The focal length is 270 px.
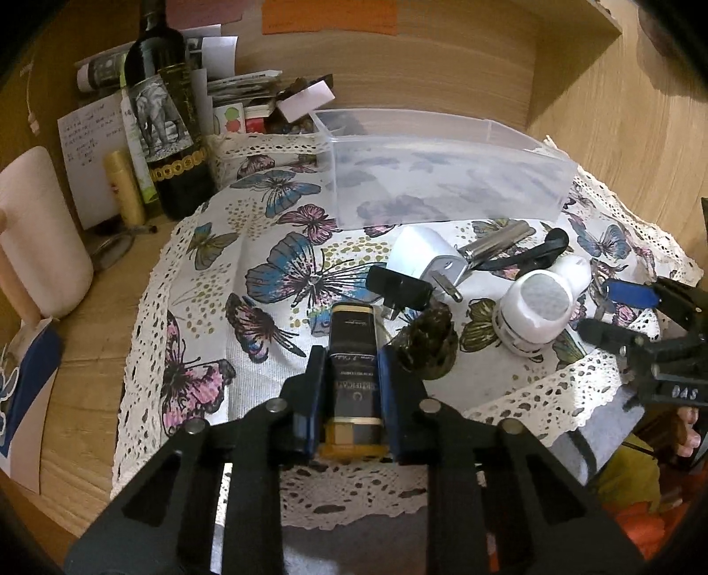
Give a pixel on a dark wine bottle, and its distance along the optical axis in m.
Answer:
(166, 124), 0.169 m

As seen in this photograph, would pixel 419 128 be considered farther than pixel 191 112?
Yes

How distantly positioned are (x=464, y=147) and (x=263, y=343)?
0.183m

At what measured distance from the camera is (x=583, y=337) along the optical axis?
0.421 ft

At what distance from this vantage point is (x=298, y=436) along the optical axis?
0.207 ft

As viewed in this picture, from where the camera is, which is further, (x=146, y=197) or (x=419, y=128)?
(x=419, y=128)

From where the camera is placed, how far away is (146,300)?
14.8 cm

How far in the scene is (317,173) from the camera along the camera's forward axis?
11.26 inches

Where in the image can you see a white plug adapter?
[427,259]

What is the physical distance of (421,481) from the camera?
0.267 ft

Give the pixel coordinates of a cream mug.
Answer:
[38,230]

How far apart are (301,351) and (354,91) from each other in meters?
0.402

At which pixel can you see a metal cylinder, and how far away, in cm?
(496, 241), 18.8 cm

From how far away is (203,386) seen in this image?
0.106 m

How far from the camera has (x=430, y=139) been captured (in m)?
0.159

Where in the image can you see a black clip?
(527, 254)

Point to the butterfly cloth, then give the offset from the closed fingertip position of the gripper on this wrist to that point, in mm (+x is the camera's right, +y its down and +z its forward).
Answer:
[275,274], offset (-49, -42, 34)

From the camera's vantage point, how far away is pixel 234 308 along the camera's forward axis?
13.5 centimetres

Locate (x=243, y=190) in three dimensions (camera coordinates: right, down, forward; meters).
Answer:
(-0.110, -0.095, 0.242)

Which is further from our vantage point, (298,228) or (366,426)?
(298,228)

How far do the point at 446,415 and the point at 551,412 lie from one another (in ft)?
0.265

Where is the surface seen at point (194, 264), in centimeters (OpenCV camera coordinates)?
(-11.6, -1.6, 17.2)

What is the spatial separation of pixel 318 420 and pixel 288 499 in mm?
42
